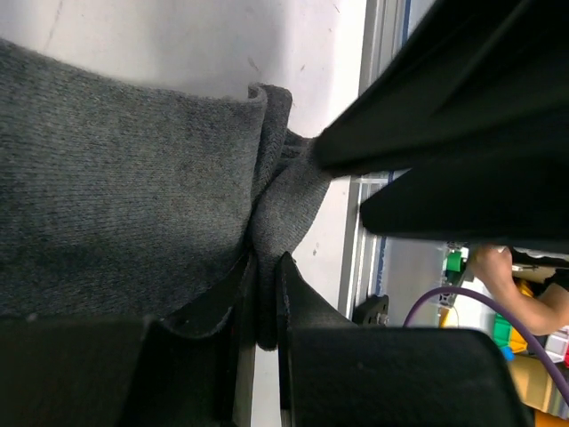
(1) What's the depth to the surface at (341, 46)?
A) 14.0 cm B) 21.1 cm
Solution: B
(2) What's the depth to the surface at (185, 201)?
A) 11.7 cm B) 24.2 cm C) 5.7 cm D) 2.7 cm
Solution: A
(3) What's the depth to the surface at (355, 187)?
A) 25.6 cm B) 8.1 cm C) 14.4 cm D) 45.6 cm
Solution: A
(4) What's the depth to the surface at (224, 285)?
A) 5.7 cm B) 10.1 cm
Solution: B
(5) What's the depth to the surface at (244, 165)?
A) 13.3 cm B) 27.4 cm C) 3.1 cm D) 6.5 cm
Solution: A
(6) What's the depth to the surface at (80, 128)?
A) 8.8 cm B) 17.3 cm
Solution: A
